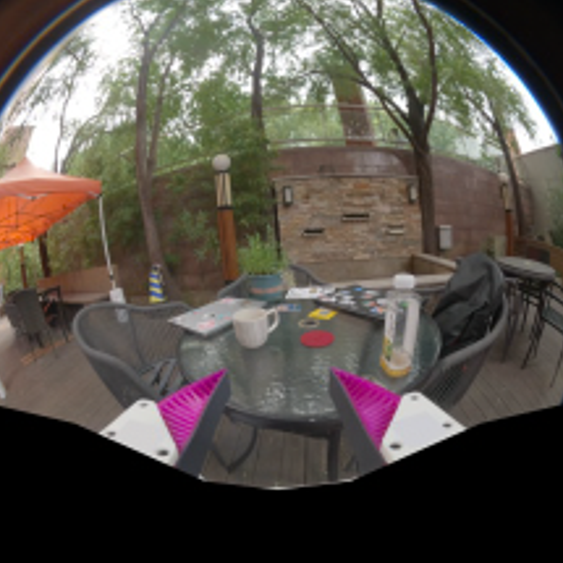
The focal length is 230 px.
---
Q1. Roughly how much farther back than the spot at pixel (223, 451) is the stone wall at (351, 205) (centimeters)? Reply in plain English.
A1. 217.3 cm.

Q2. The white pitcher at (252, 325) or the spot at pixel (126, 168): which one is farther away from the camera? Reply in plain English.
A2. I think the spot at pixel (126, 168).

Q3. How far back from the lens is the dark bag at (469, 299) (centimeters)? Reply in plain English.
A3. Roughly 58.6 cm.

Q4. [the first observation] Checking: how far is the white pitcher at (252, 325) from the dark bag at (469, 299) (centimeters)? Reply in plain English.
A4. Estimated: 72.7 cm.

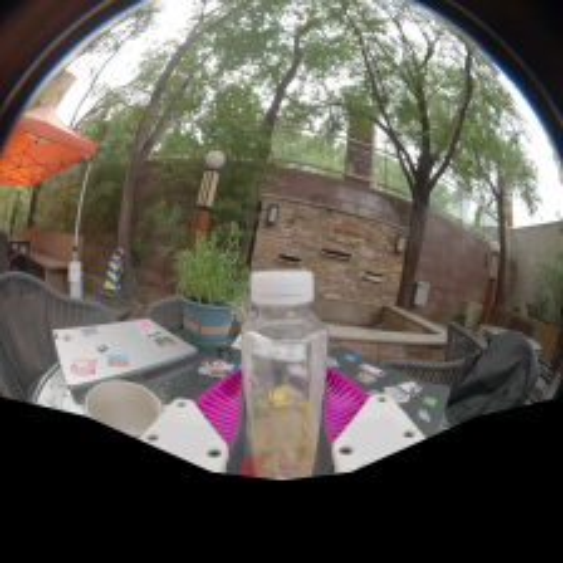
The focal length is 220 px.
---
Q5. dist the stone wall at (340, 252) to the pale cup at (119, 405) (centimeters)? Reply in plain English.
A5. It's about 312.4 cm.

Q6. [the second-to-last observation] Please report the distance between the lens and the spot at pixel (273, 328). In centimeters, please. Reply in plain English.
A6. The depth is 65.6 cm.

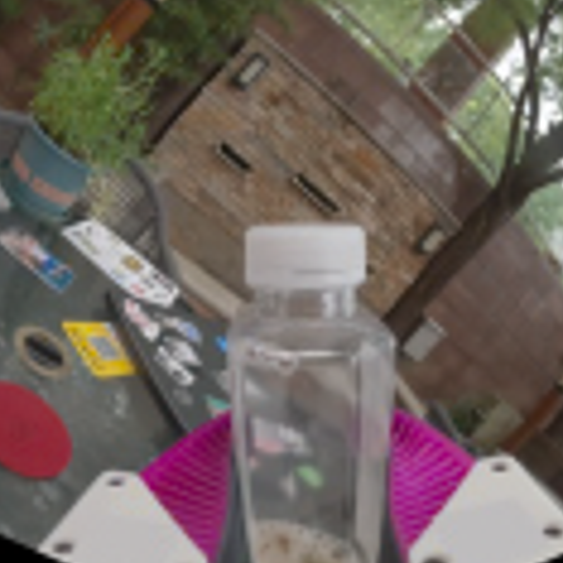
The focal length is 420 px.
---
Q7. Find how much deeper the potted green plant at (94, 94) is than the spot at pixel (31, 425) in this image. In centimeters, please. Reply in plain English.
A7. Approximately 22.0 cm.

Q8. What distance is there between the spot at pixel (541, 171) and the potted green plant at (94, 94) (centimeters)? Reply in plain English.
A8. I'd say 383.5 cm.

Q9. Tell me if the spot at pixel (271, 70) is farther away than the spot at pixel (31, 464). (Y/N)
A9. Y

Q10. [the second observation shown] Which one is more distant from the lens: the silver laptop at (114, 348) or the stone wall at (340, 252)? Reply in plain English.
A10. I'd go with the stone wall.

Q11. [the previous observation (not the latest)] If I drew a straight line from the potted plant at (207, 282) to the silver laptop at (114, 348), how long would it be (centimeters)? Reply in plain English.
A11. I'd say 25.9 cm.

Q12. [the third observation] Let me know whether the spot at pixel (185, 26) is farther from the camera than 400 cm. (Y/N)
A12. N

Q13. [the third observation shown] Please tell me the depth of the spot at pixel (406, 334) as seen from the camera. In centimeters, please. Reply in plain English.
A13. Estimated at 393.6 cm.

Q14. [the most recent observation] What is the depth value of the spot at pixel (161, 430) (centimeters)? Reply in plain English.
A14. Close to 39.9 cm.

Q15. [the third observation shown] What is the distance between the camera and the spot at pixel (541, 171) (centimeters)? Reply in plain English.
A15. Close to 320.0 cm.

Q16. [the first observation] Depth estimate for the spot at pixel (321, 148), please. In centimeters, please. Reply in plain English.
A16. Around 299.8 cm.

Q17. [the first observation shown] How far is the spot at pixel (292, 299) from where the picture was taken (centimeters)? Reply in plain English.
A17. Somewhere near 92.0 cm.

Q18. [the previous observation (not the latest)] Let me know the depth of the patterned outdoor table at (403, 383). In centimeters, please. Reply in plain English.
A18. Depth: 40.0 cm.

